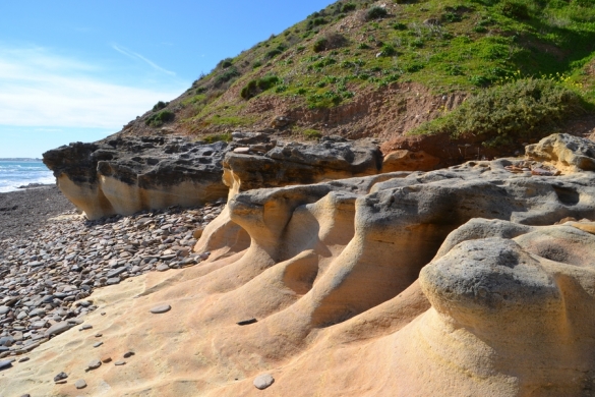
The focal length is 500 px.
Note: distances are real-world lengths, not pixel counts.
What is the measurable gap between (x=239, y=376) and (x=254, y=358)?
163 millimetres

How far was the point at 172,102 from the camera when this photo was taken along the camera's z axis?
33.3m

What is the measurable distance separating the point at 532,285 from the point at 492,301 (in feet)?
0.68

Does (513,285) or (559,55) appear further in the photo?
(559,55)

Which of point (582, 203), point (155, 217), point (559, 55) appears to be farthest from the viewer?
point (559, 55)

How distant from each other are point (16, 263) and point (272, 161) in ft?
18.0

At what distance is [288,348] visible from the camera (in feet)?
11.1

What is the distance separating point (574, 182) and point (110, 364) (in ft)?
12.8

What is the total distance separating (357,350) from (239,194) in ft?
7.27

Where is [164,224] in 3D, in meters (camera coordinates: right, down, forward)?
(-2.36, 0.46, 8.79)

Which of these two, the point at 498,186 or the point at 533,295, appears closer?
the point at 533,295

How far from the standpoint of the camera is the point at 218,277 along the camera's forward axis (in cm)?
486

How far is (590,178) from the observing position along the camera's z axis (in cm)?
395

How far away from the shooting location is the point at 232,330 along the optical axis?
3771 millimetres

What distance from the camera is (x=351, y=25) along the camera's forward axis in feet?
72.8

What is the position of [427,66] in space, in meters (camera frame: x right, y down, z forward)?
(4.13, -4.18, 15.81)

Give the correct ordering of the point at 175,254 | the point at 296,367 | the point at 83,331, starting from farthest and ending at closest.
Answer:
the point at 175,254 → the point at 83,331 → the point at 296,367

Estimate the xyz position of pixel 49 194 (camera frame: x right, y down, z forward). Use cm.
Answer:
(-1321, -19, 2642)

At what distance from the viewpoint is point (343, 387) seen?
2739mm

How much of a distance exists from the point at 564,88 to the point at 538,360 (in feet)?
24.9

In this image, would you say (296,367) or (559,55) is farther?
(559,55)

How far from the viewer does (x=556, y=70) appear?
1554cm

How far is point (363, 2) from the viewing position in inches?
1108
